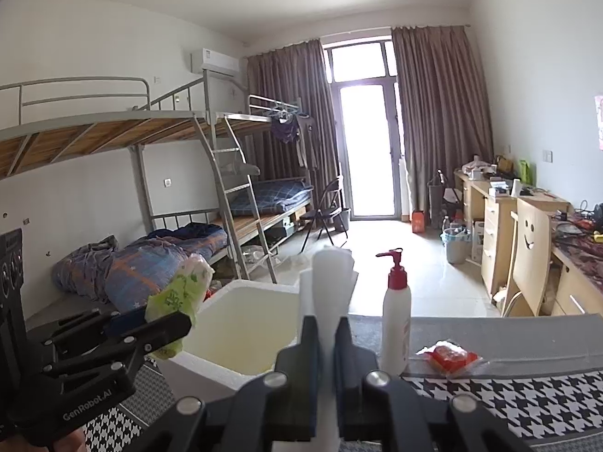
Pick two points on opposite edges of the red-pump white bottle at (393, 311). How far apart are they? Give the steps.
Real size ≈ 3.8 cm
Edge pixels: (382, 312), (411, 311)
Size in pixels = √((411 - 382)² + (312 - 311)²) = 29 px
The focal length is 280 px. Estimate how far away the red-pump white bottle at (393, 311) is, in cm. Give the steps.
Depth = focal length · real size / size in pixels = 280 · 3.8 / 29 = 36.7 cm
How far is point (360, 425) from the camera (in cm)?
6.4
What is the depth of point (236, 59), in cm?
317.7
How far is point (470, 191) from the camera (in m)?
2.340
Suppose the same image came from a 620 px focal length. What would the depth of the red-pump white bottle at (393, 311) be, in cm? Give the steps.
Depth = focal length · real size / size in pixels = 620 · 3.8 / 29 = 81.2 cm
